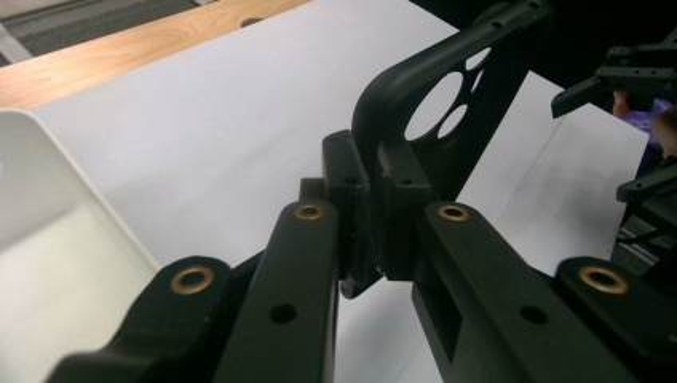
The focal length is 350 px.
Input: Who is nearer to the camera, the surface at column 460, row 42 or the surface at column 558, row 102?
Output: Of the surface at column 460, row 42 and the surface at column 558, row 102, the one in front from the camera's view is the surface at column 460, row 42.
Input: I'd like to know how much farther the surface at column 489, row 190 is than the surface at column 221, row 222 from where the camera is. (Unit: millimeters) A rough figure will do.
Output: The distance from the camera to the surface at column 489, row 190 exceeds that to the surface at column 221, row 222 by 80 mm.
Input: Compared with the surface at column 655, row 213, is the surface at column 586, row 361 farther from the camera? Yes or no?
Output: no
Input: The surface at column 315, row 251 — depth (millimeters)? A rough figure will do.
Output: The camera's distance to the surface at column 315, row 251 comes out to 68 mm.
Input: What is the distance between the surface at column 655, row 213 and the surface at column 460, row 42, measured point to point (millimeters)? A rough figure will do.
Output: The actual distance between the surface at column 655, row 213 and the surface at column 460, row 42 is close to 855 mm.
